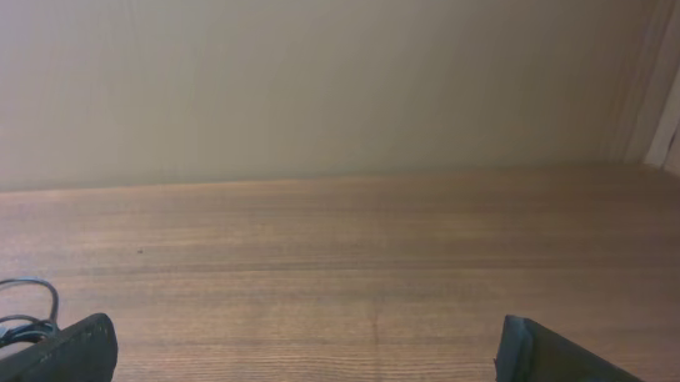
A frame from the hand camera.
Could you check which is nearer to the camera, the surface at (x=518, y=366) or the surface at (x=280, y=300)?
1) the surface at (x=518, y=366) 2) the surface at (x=280, y=300)
1
Looking at this photo, is the surface at (x=90, y=66) or the surface at (x=123, y=321) farther from where the picture was taken?
1) the surface at (x=123, y=321) 2) the surface at (x=90, y=66)
2
Not the pixel distance, the real one: how far is the surface at (x=464, y=266) from the surface at (x=90, y=66)?
1) 556 millimetres 2) 1113 millimetres
1
i need the depth for the surface at (x=464, y=266)
1) 625 millimetres 2) 425 millimetres
2
How far into the scene is the surface at (x=356, y=358), counting from the camera?
1) 163 millimetres 2) 319 millimetres 3) 43 millimetres 4) 83 millimetres
2
What's the z-distance of the surface at (x=651, y=337) from the camera?
1) 338 millimetres 2) 625 millimetres 3) 183 millimetres
1
